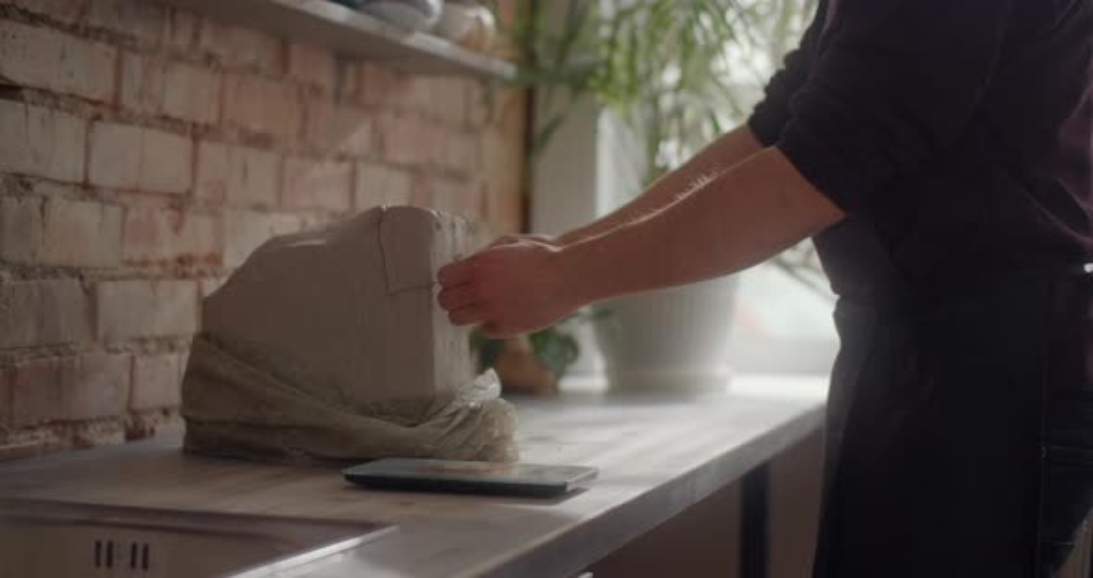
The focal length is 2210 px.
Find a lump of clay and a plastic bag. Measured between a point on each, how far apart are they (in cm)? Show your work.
Lump of clay: at (341, 352), depth ≈ 215.2 cm
Plastic bag: at (325, 425), depth ≈ 209.9 cm
Gap across the image ≈ 6.8 cm
Depth gap = 215.2 - 209.9 = 5.3 cm
Straight-line distance = √(gap across the image² + depth gap²) = √(6.8² + 5.3²) = 8.6 cm
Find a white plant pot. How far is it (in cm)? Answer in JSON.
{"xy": [669, 338], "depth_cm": 303.0}
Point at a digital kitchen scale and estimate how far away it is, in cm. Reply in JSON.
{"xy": [471, 477], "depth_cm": 193.9}
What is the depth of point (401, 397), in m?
2.13
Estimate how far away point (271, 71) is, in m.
2.63
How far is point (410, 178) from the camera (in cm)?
302.9
